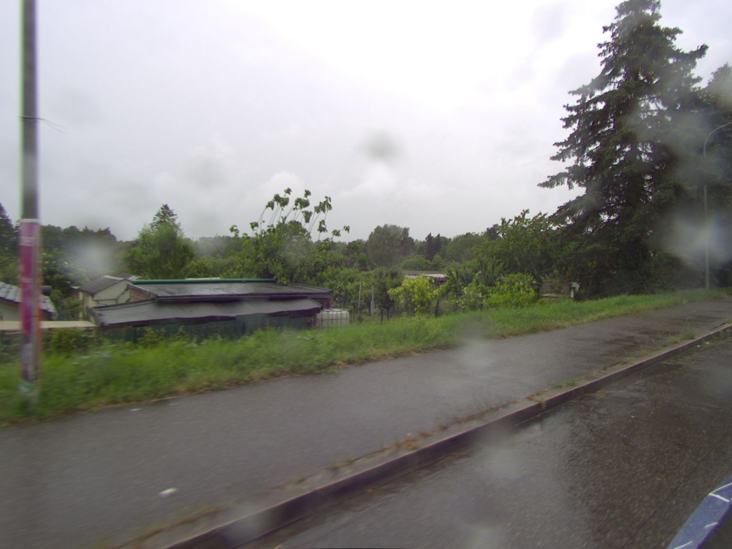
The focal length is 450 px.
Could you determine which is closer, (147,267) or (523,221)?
(147,267)

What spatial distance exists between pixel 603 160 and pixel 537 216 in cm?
1711

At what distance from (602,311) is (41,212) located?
13161 millimetres

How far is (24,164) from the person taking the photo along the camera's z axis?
4171mm

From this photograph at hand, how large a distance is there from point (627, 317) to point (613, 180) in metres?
10.7

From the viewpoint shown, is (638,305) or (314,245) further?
(314,245)

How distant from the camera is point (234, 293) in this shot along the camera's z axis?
489 inches

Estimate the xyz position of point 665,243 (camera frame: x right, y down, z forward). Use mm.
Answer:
(16774, -1702, 25678)

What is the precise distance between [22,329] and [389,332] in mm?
7183

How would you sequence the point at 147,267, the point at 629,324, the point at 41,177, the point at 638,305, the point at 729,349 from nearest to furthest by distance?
the point at 41,177 < the point at 729,349 < the point at 629,324 < the point at 638,305 < the point at 147,267

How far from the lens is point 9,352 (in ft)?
28.0

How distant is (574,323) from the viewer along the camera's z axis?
11046 millimetres

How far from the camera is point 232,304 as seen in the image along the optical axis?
1223 cm

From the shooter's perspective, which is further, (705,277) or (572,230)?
(705,277)

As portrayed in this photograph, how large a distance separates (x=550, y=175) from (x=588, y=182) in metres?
1.77

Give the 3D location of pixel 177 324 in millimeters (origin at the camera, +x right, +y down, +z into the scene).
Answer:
(-4879, 1252, 11701)

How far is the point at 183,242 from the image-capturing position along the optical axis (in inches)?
715

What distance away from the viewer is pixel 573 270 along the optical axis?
25.2m

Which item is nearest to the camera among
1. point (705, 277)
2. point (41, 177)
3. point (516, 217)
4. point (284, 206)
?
point (41, 177)

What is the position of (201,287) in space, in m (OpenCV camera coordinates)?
(-4.86, 0.36, 13.30)

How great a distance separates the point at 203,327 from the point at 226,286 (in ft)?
10.7

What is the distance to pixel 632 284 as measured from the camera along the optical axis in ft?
72.5

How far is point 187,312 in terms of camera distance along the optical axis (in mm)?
10958
